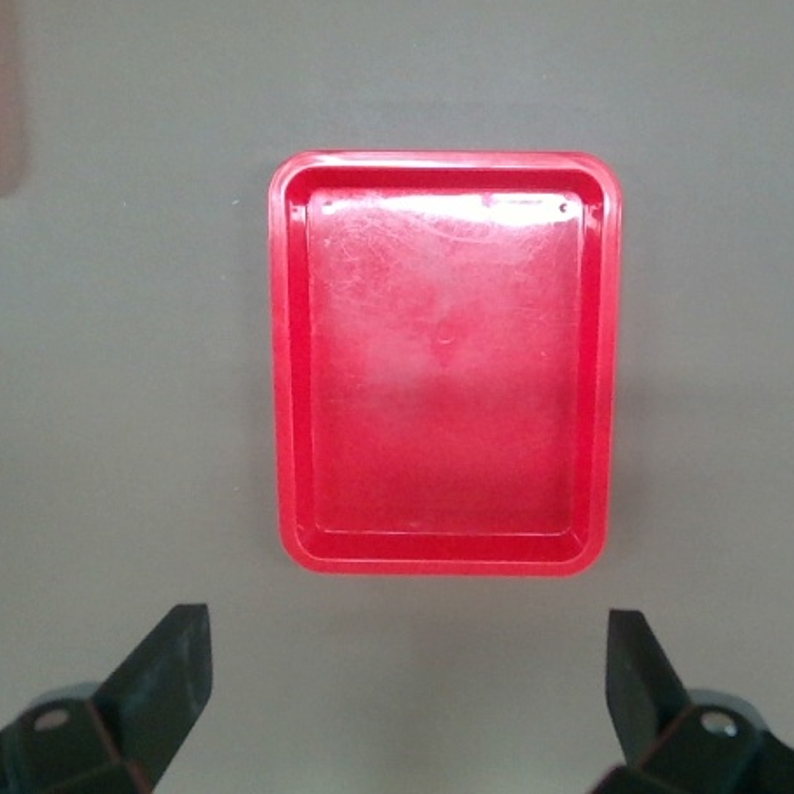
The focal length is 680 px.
Q: How should the TCP move, along its own three axes, to reach the red tray at x=445, y=280? [centimeters] Round it. Say it as you would aloud.
A: Right zero centimetres / up nine centimetres / forward thirty-nine centimetres.
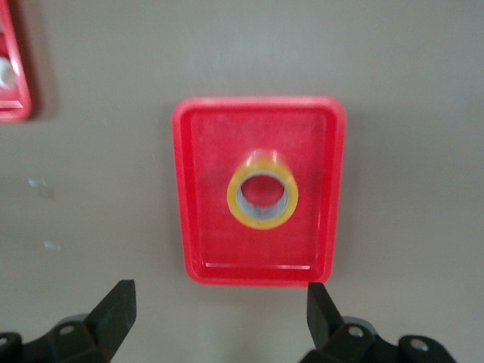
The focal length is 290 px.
Q: How should the TCP move, along its own three axes, to reach the red tray at x=295, y=134? [centimeters] Round it. Say it as you would aloud.
A: Right ten centimetres / up ten centimetres / forward thirty-two centimetres.
